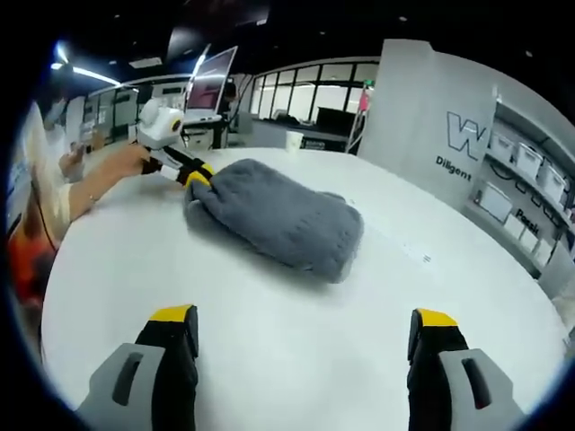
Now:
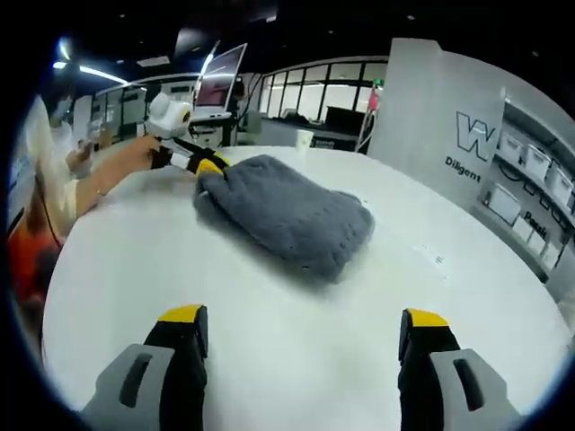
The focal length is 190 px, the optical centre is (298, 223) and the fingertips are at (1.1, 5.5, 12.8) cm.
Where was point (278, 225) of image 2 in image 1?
[268, 229]
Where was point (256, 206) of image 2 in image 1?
[245, 211]
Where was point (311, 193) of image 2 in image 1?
[297, 196]
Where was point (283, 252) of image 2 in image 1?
[280, 256]
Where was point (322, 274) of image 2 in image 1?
[318, 277]
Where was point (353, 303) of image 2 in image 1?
[349, 305]
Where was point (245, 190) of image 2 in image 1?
[234, 195]
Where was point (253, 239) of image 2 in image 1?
[249, 244]
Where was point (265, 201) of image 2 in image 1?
[254, 205]
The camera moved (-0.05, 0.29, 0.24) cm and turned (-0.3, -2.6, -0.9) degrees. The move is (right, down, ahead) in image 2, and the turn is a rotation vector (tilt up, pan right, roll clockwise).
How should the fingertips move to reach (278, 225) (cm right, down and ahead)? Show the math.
In image 1: (268, 229)
Lens distortion: small
Without the rotation = (268, 229) rotated by (0.3, 2.6, 0.9) degrees = (277, 228)
Shift in y = 228 - 225 = 3 px, too small to triangulate
Depth by eye ~ 19.9 cm
Right of the camera = (x - centre x) * depth / focal length = (278 - 298) * 19.9 / 190 = -2.1 cm
Down from the camera = (y - centre y) * depth / focal length = (225 - 223) * 19.9 / 190 = 0.2 cm
Offset = (right, down, depth) - fingertips = (-2.1, 0.2, 19.9) - (1.1, 5.5, 12.8) = (-3.2, -5.3, 7.1) cm
Would closing now pinch that exact spot? no
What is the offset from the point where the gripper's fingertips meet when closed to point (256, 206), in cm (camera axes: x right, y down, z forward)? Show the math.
In image 1: (245, 211)
Lens distortion: small
Without the rotation = (245, 211) rotated by (0.3, 2.6, 0.9) degrees = (254, 209)
Shift in y = 209 - 206 = 3 px, too small to triangulate
Depth by eye ~ 21.5 cm
Right of the camera = (x - centre x) * depth / focal length = (256 - 298) * 21.5 / 190 = -4.8 cm
Down from the camera = (y - centre y) * depth / focal length = (206 - 223) * 21.5 / 190 = -1.9 cm
Offset = (right, down, depth) - fingertips = (-4.8, -1.9, 21.5) - (1.1, 5.5, 12.8) = (-5.9, -7.4, 8.7) cm
Would closing now pinch that exact spot? no
